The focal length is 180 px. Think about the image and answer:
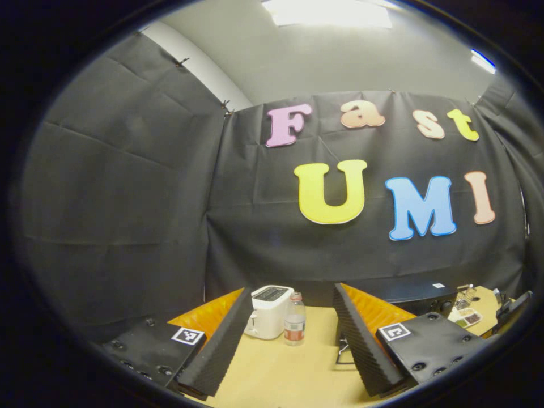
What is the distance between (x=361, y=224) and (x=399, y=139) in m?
0.590

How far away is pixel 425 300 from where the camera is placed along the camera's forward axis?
277 millimetres

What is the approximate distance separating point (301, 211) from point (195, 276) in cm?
68.8

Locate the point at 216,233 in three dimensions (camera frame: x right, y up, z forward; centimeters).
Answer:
(-32.4, -18.9, 100.2)

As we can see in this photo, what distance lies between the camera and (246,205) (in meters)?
0.983

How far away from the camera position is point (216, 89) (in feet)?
5.924

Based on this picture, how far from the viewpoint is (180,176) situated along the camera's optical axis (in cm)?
89.6

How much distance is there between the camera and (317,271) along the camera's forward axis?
0.760 m

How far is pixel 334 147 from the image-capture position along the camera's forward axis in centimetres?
91.1

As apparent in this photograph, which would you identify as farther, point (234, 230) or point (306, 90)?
point (306, 90)

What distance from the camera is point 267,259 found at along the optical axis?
2.855 ft

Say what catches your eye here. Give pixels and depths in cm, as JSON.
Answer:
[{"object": "bottle", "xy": [294, 319], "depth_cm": 41.3}, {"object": "toaster", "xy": [268, 310], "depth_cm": 45.0}]

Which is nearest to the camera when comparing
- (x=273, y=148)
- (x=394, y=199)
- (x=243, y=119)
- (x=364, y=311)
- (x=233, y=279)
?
(x=364, y=311)

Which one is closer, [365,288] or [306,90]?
[365,288]

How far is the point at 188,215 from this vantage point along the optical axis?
0.906 meters

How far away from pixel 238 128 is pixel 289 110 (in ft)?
1.335

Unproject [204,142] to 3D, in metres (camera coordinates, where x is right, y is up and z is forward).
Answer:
(-0.455, 0.463, 1.093)

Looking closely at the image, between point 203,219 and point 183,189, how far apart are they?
0.226m
